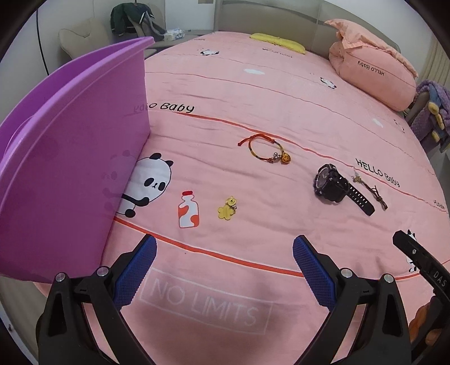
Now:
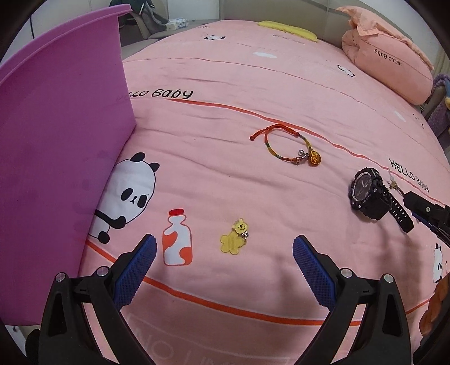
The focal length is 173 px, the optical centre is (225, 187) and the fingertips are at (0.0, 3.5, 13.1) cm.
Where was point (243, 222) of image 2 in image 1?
[233, 198]
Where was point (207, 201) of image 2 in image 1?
[208, 186]
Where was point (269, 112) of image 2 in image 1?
[253, 124]
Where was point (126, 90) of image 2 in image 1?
[144, 103]
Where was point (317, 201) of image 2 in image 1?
[286, 187]
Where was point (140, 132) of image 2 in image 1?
[154, 137]
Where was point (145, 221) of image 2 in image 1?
[164, 200]
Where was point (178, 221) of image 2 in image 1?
[189, 198]
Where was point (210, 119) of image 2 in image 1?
[208, 130]
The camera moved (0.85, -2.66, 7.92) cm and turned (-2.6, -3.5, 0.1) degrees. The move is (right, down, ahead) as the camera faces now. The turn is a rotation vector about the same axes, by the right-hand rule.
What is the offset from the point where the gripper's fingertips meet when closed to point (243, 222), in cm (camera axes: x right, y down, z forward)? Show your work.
Same point in image 1: (233, 198)
Lens distortion: small
Corrected for the turn = (233, 198) rotated by (2.6, 3.5, -0.1) degrees = (244, 190)
Shift in y = 190 - 222 = -32 px
Pixels from centre = 190 - 187 = 3 px
Depth = (focal length * move down - pixels from centre * move ahead) / shift = (173 * (-2.66) - 3 * 7.92) / (-32) = (-460.18 - 23.76) / (-32) = -483.94 / (-32) = 15.1 cm
Right of the camera = (x - centre x) * depth / focal length = (243 - 225) * 15.1 / 173 = 1.6 cm
Down from the camera = (y - centre y) * depth / focal length = (222 - 187) * 15.1 / 173 = 3.1 cm
Offset = (right, down, depth) - fingertips = (1.6, 3.1, 15.1) - (0.0, 3.5, 13.1) = (1.6, -0.4, 2.0) cm
If I closed now, would that point be between the fingertips? no
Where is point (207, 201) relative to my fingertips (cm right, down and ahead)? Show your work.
Same point in image 1: (208, 186)
Lens distortion: small
Corrected for the turn = (208, 186) rotated by (2.6, 3.5, -0.1) degrees = (219, 178)
Shift in y = 178 - 201 = -23 px
Pixels from centre = 178 - 187 = -9 px
Depth = (focal length * move down - pixels from centre * move ahead) / shift = (173 * (-2.66) - (-9) * 7.92) / (-23) = (-460.18 - (-71.28)) / (-23) = -388.9 / (-23) = 16.9 cm
Right of the camera = (x - centre x) * depth / focal length = (207 - 225) * 16.9 / 173 = -1.8 cm
Down from the camera = (y - centre y) * depth / focal length = (201 - 187) * 16.9 / 173 = 1.4 cm
Offset = (right, down, depth) - fingertips = (-1.8, 1.4, 16.9) - (0.0, 3.5, 13.1) = (-1.8, -2.1, 3.8) cm
If I closed now, would that point be between the fingertips? no
